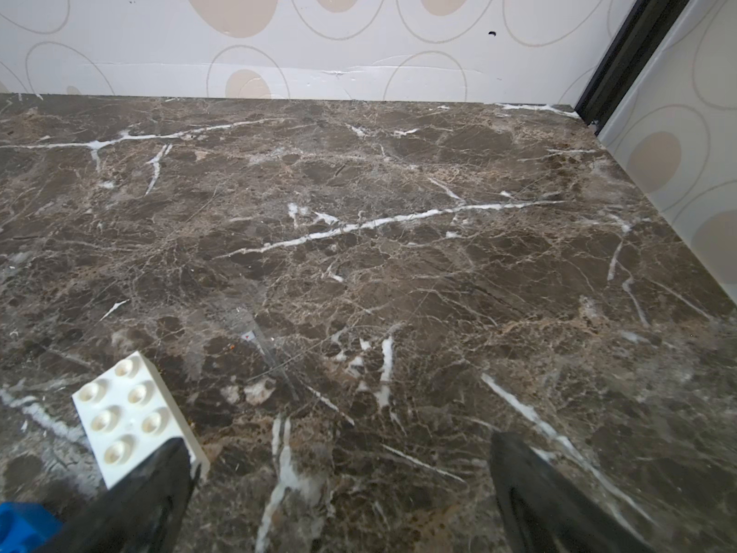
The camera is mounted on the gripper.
| the spot at (278, 534) distance from viewpoint | 13.0 cm |
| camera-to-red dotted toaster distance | not in view |
| the white brick or the spot at (189, 413) farther away | the spot at (189, 413) |
